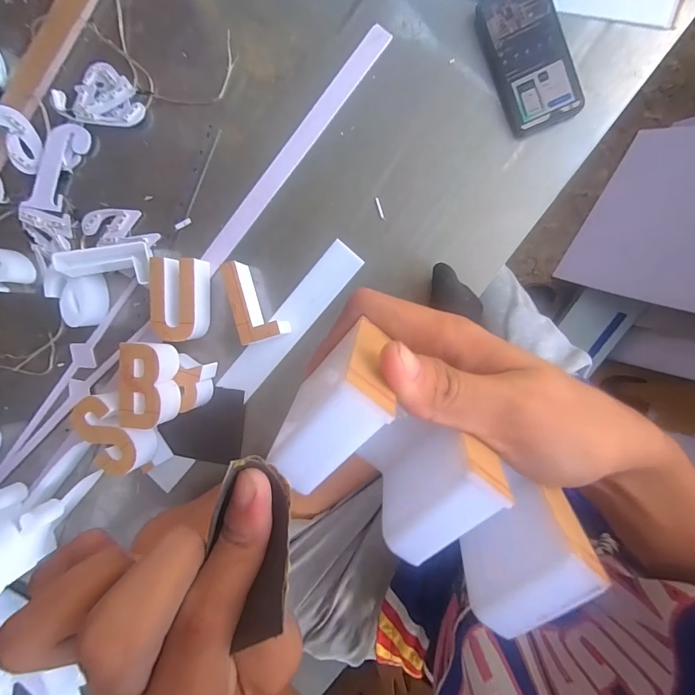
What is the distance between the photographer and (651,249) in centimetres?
103.6

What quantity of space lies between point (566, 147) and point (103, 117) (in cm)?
62.2

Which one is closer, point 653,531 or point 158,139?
point 653,531

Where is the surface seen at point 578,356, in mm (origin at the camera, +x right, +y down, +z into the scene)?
(301, 11, 488)

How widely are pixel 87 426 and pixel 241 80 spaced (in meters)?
0.507

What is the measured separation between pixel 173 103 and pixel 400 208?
356 mm

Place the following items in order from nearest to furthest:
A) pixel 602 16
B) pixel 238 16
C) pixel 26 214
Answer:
1. pixel 602 16
2. pixel 238 16
3. pixel 26 214

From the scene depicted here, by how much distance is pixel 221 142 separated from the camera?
1.702 feet

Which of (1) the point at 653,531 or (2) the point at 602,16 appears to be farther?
(2) the point at 602,16

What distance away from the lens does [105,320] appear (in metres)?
0.571

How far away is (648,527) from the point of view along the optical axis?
0.714 ft

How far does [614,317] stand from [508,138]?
83.6cm

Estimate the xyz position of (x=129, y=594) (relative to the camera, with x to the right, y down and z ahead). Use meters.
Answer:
(-0.057, 0.065, 0.098)

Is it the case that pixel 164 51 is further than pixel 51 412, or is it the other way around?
pixel 51 412

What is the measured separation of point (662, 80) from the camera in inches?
42.81

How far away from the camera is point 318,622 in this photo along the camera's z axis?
0.446 metres

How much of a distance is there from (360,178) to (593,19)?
318mm

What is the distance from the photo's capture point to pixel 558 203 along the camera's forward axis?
3.837 ft

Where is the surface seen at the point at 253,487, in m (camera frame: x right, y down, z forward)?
(-0.027, 0.040, 0.108)

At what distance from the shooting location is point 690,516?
20.7 cm

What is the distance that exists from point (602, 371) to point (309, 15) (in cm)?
109.3

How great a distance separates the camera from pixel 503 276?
0.542 m

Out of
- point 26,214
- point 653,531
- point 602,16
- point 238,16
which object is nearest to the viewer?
point 653,531
